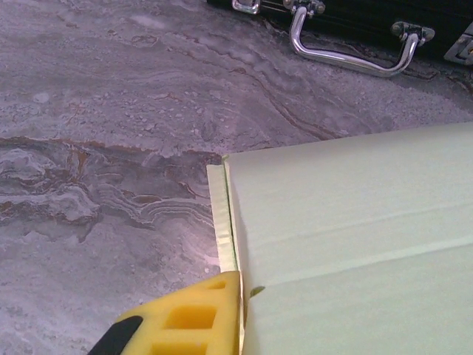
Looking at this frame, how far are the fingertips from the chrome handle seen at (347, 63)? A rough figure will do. 22 centimeters
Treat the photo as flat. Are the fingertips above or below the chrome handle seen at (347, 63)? below
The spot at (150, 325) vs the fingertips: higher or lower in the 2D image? lower
